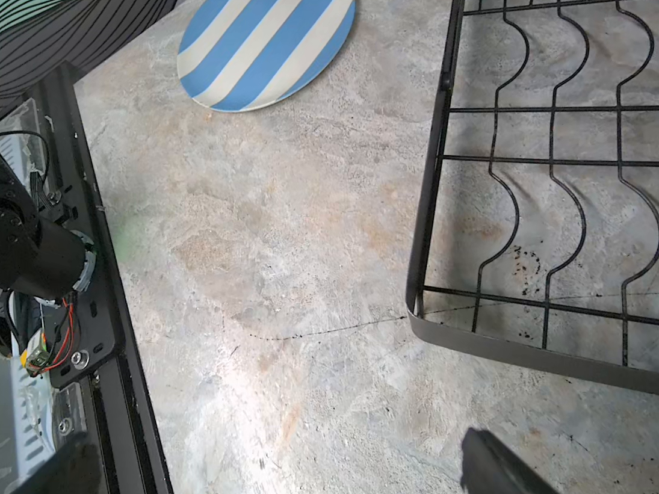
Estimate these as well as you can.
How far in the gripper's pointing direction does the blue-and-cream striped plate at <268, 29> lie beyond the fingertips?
16.5in.
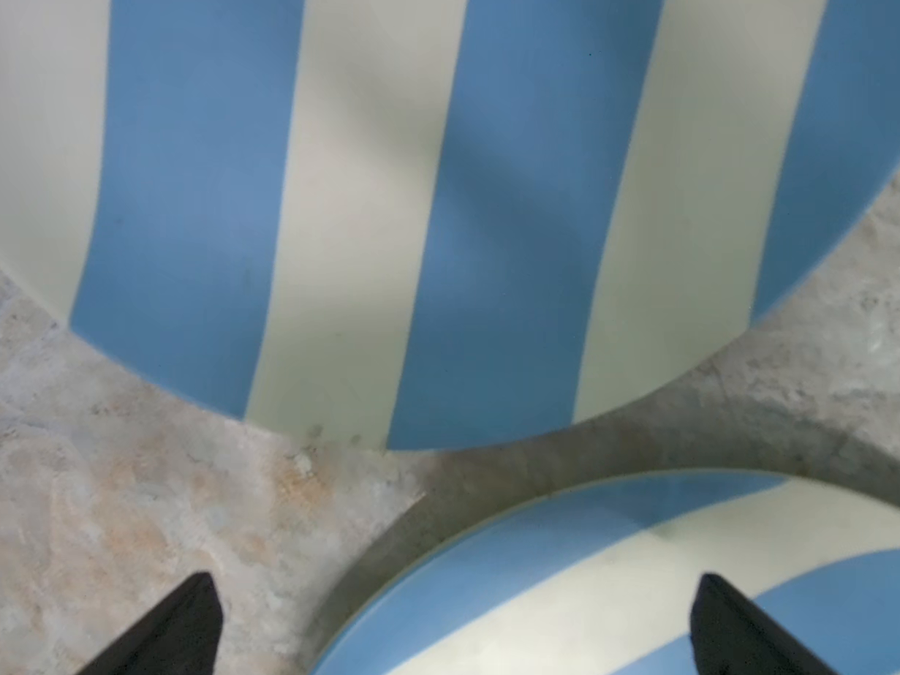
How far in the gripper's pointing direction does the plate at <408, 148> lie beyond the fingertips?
1.5in.
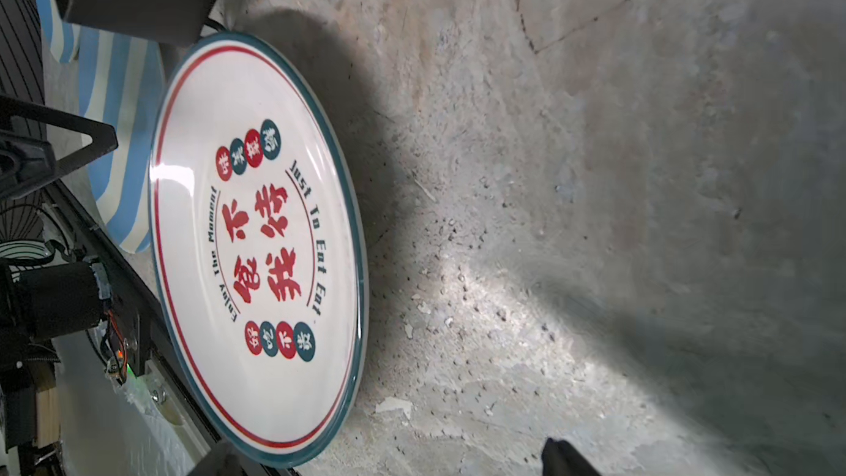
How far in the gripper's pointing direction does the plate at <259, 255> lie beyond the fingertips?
5.1in.
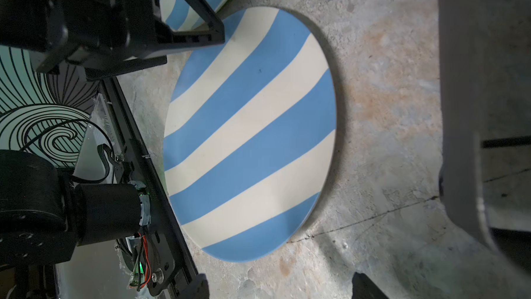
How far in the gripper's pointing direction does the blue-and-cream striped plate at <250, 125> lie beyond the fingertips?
4.3in.
